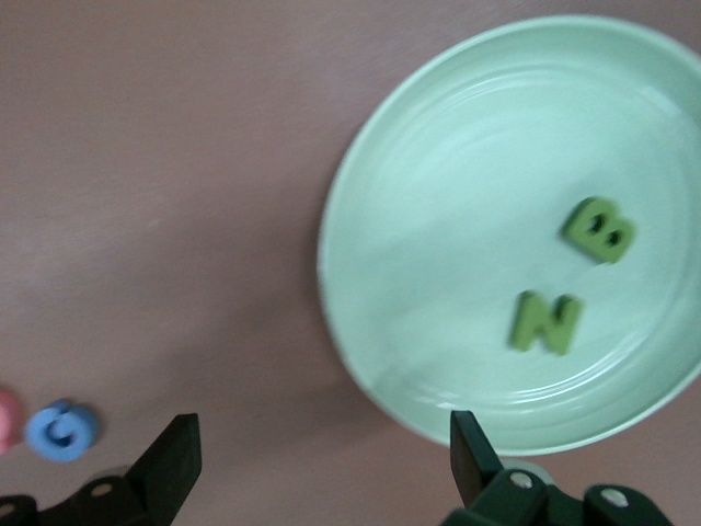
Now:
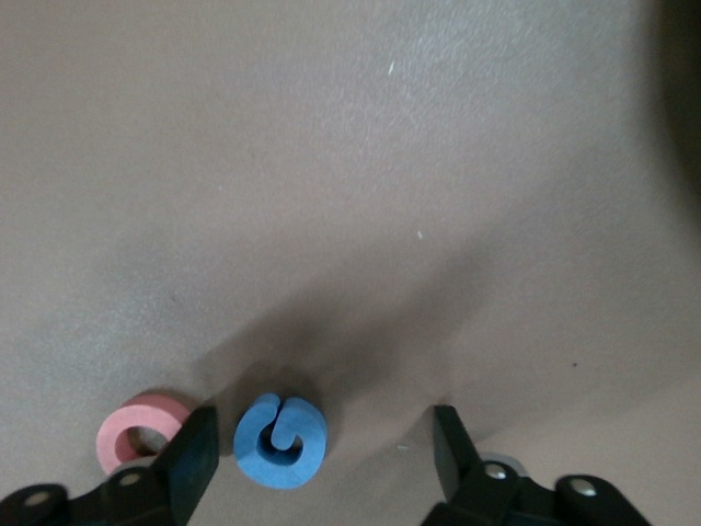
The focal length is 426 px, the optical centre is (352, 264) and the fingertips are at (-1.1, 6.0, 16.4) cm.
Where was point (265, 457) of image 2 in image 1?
[45, 443]
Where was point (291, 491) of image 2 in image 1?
[65, 463]
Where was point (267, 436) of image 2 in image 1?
[47, 430]
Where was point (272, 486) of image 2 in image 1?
[51, 460]
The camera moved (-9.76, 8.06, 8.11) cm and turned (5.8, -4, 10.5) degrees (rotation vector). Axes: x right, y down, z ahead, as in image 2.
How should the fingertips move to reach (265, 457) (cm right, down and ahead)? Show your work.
Same point in image 1: (45, 443)
Lens distortion: small
With the camera's turn undone = (45, 443) rotated by (-5.8, 4, -10.5) degrees = (114, 539)
Parallax in x = 114 - 265 = -151 px
Pixels from centre = 114 - 352 = -238 px
Depth = (focal length · move right - pixels from centre · move ahead) / parallax = (426 · (-9.76) - (-238) · 8.11) / (-151) = (-4157.76 - (-1930.18)) / (-151) = -2227.58 / (-151) = 14.8 cm
Right of the camera = (x - centre x) · depth / focal length = (265 - 352) · 14.8 / 426 = -3.0 cm
Down from the camera = (y - centre y) · depth / focal length = (457 - 264) · 14.8 / 426 = 6.7 cm
Offset = (right, down, depth) - fingertips = (-3.0, 6.7, 14.8) - (-1.1, 6.0, 16.4) = (-1.9, 0.7, -1.6) cm
Is that point where the fingertips would close? maybe
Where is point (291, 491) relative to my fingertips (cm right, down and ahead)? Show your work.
Same point in image 1: (65, 463)
Lens distortion: small
With the camera's turn undone = (65, 463) rotated by (-5.8, 4, -10.5) degrees = (136, 557)
Parallax in x = 136 - 291 = -155 px
Pixels from centre = 136 - 352 = -216 px
Depth = (focal length · move right - pixels from centre · move ahead) / parallax = (426 · (-9.76) - (-216) · 8.11) / (-155) = (-4157.76 - (-1751.76)) / (-155) = -2406 / (-155) = 15.5 cm
Right of the camera = (x - centre x) · depth / focal length = (291 - 352) · 15.5 / 426 = -2.2 cm
Down from the camera = (y - centre y) · depth / focal length = (491 - 264) · 15.5 / 426 = 8.3 cm
Offset = (right, down, depth) - fingertips = (-2.2, 8.3, 15.5) - (-1.1, 6.0, 16.4) = (-1.1, 2.3, -0.9) cm
Is that point where the fingertips would close? no
